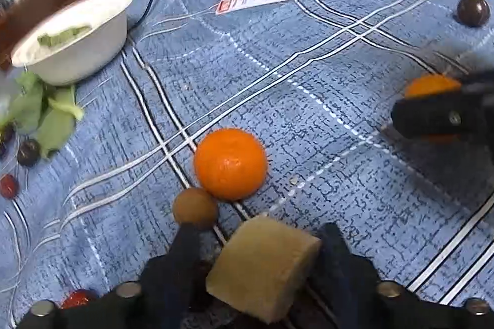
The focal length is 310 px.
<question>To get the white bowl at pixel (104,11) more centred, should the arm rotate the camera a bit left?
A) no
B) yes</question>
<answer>B)</answer>
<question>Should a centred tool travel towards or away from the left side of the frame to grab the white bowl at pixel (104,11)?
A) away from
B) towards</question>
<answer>B)</answer>
